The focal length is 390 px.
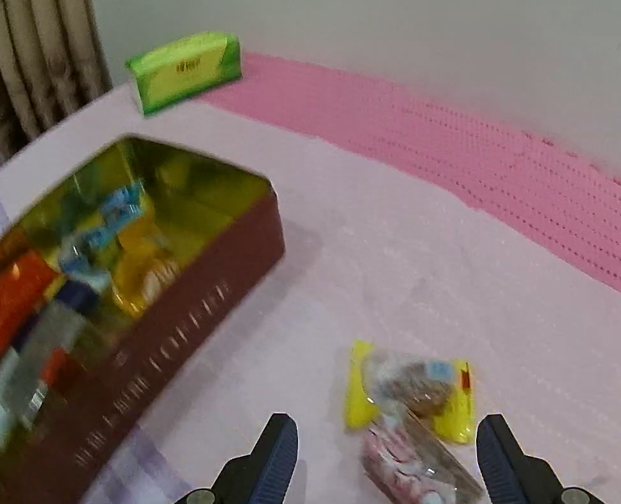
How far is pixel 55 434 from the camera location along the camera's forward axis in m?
0.126

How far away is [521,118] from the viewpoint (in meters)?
0.327

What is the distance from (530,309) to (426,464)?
0.394 ft

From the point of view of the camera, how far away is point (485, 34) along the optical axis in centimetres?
30.7

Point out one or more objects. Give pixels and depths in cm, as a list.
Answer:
- tabletop (548, 335): 18.1 cm

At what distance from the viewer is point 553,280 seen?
0.207m

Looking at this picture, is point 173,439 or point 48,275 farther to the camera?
point 48,275

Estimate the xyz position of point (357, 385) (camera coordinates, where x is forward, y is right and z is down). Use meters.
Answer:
(0.165, 0.020, 0.058)

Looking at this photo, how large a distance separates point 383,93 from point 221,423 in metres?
0.354

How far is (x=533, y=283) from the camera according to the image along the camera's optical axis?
206 mm

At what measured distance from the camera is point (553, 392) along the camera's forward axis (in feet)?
0.519

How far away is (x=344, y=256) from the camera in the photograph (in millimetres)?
233

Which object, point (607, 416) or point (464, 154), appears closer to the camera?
point (607, 416)

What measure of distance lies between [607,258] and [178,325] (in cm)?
27.0

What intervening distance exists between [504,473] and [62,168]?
46.6 cm

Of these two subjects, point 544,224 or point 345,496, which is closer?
point 345,496

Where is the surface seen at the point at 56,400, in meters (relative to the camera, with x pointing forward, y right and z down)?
(0.136, -0.113, 0.055)

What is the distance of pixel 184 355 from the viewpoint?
0.186 meters
